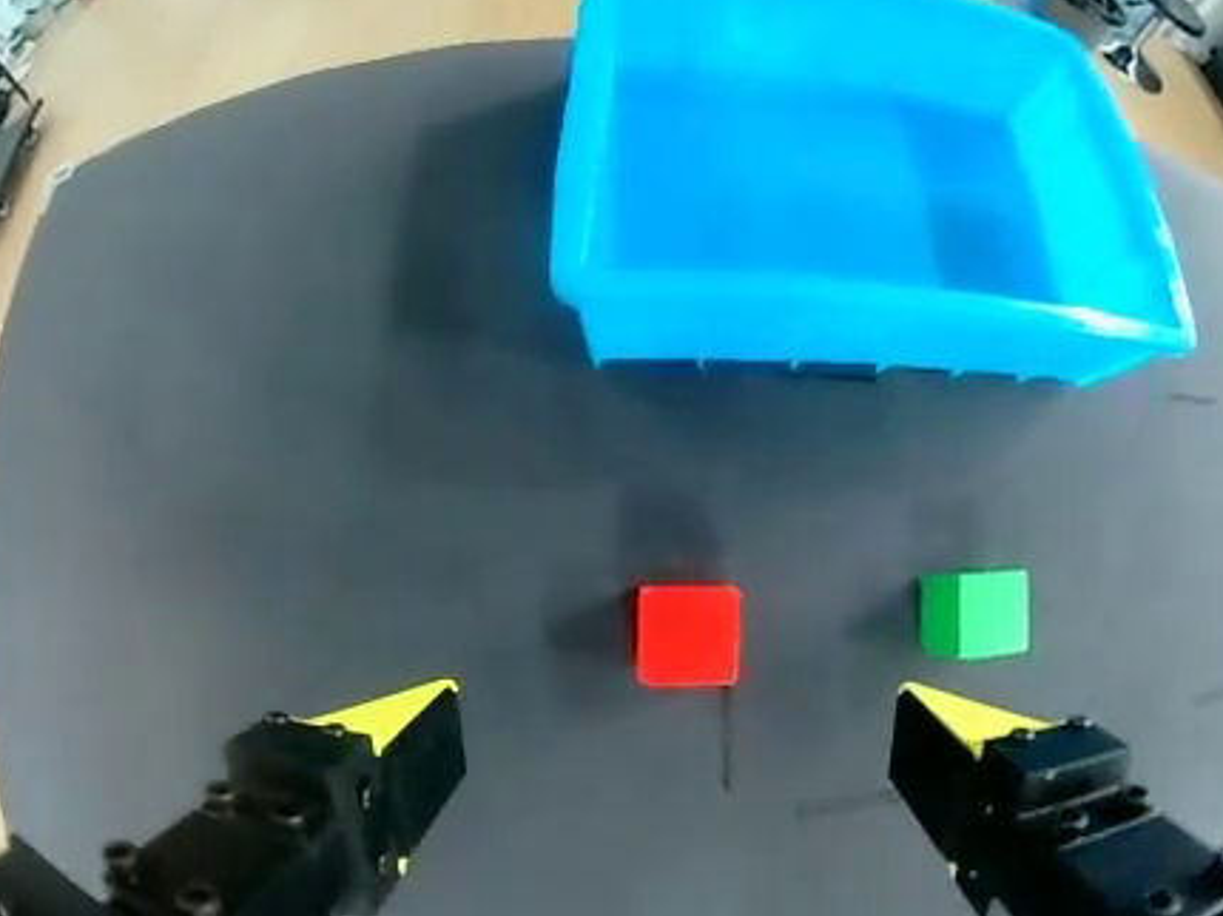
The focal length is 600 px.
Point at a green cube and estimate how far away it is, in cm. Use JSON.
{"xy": [974, 610], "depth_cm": 17.7}
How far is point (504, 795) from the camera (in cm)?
18.4
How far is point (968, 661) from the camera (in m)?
0.202
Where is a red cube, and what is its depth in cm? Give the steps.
Position in the image: (689, 624)
Edge pixels: (688, 584), (688, 687)
Size in the image = 687 - 584 = 103 px
True size ≈ 3.1 cm
Depth = focal length × true size / size in the image = 600 × 3.1 / 103 = 18.1 cm
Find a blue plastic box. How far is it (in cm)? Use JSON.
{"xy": [829, 163], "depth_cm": 23.0}
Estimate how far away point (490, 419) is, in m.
0.210
